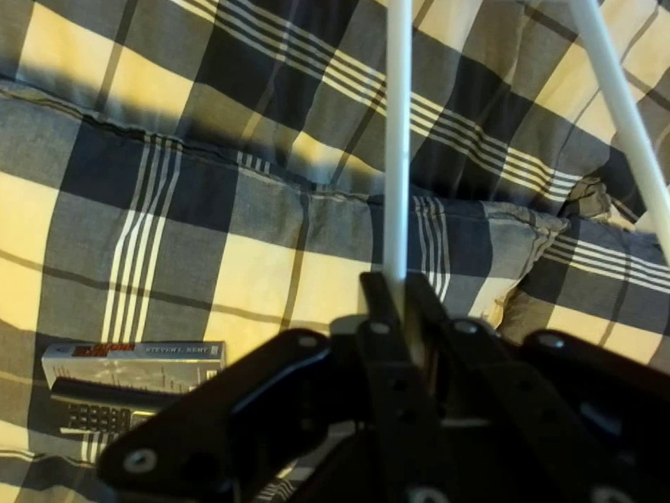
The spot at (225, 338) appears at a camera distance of 20.2 inches.
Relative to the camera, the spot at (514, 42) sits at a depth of 23.5 inches.
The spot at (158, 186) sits 18.5 inches from the camera.
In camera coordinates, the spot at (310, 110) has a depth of 22.7 inches.
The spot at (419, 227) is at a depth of 23.2 inches.
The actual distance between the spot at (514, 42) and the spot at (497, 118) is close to 3.4 inches.
